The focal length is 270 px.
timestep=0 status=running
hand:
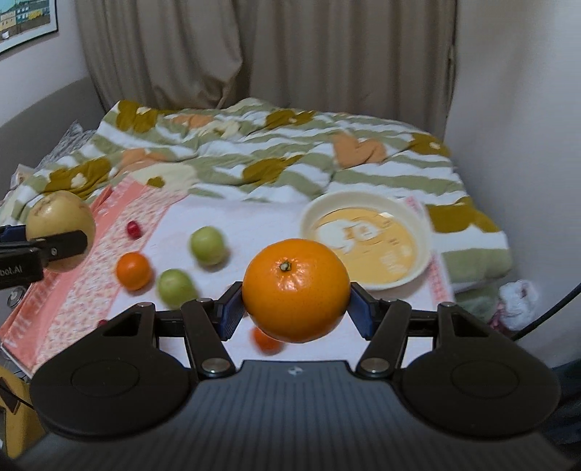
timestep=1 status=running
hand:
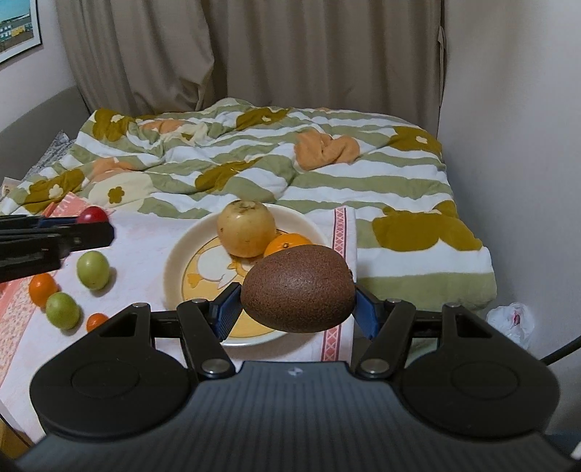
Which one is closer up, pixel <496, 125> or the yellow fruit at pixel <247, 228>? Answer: The yellow fruit at pixel <247, 228>.
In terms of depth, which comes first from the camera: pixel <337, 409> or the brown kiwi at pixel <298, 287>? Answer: Pixel <337, 409>.
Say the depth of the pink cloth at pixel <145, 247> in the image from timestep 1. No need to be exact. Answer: 366 mm.
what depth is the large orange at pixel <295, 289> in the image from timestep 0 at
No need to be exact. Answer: 113 mm.
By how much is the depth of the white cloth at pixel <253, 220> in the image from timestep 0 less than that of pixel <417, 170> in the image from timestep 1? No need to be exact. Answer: 303 mm.
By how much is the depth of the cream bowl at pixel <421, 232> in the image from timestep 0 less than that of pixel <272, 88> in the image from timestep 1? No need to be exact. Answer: 924 mm.
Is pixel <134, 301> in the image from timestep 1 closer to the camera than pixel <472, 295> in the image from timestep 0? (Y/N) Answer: Y.
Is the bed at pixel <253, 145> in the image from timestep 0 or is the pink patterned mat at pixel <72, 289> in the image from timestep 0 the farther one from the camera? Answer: The bed.
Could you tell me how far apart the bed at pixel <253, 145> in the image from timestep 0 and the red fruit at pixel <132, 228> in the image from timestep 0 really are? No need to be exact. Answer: 712 mm.
